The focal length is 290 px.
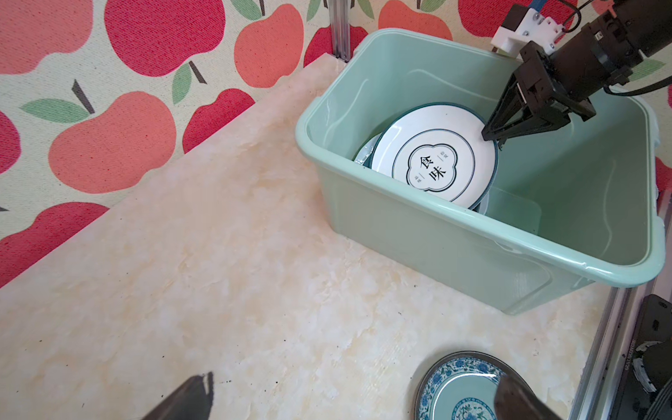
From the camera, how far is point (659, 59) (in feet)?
1.311

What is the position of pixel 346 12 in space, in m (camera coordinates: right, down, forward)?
(0.027, -0.437, 0.718)

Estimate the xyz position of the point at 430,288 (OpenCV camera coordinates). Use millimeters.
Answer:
(138, 107, 417)

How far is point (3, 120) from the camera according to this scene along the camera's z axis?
15.71 inches

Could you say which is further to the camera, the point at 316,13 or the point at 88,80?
the point at 316,13

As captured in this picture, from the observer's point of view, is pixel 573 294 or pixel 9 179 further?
pixel 9 179

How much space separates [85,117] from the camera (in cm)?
46.1

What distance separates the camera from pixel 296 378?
36.7cm

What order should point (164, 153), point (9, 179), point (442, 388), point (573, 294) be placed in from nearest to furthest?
point (442, 388) → point (573, 294) → point (9, 179) → point (164, 153)

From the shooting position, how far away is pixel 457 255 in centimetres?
33.4

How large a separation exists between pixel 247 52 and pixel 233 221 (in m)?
0.330

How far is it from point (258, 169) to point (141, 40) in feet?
0.796

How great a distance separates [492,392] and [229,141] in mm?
583

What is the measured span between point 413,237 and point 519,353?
0.204m

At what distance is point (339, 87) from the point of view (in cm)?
37.3

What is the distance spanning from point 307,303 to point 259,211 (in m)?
0.176

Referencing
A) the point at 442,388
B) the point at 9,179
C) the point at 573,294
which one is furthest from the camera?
the point at 9,179

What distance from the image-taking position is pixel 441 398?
0.340m

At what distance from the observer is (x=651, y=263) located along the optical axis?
224mm

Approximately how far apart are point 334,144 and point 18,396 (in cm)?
49.5

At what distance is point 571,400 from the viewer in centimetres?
33.4

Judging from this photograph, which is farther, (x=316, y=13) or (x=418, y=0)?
(x=316, y=13)

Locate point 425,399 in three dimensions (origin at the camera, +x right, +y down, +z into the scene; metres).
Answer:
(0.107, 0.211, 0.337)
